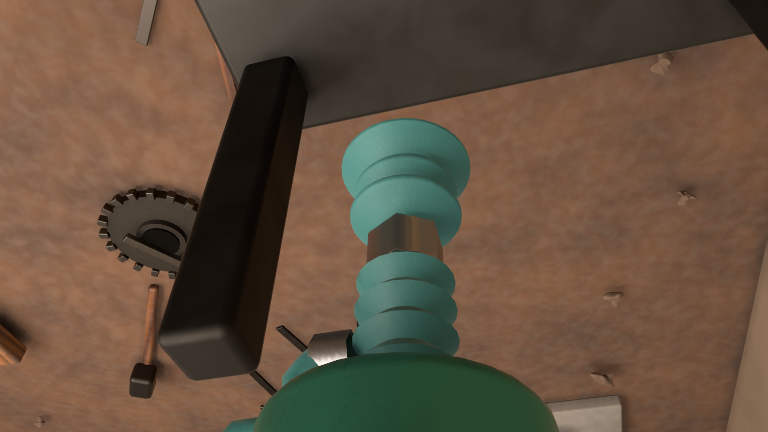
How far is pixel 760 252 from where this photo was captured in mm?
1945

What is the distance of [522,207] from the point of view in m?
1.832

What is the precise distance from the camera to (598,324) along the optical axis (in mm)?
2213

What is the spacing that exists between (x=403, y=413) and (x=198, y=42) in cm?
154.1

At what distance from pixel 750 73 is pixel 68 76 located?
64.35 inches

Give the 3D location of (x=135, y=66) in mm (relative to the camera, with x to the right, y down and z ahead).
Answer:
(-595, -358, 1531)

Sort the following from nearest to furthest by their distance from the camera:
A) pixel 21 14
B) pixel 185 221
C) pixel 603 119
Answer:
pixel 21 14, pixel 603 119, pixel 185 221

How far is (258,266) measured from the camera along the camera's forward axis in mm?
417

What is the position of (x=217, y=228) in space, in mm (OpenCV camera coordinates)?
(-111, 8, 426)

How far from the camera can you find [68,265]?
2044 millimetres

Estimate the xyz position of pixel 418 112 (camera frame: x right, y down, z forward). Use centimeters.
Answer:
(8.7, -26.0, 160.9)

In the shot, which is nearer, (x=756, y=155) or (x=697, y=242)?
(x=756, y=155)

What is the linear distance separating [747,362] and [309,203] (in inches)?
65.39

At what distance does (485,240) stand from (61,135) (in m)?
1.214

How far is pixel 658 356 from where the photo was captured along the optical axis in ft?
7.683

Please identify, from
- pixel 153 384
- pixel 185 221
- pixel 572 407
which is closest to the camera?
pixel 185 221

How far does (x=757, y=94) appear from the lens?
155.5 centimetres

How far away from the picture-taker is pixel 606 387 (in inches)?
98.26

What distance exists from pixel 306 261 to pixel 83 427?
5.060ft

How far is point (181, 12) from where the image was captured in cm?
143.2

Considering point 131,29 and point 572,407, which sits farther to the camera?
point 572,407

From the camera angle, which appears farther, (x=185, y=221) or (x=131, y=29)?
(x=185, y=221)

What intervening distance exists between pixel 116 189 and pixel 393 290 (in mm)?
1878
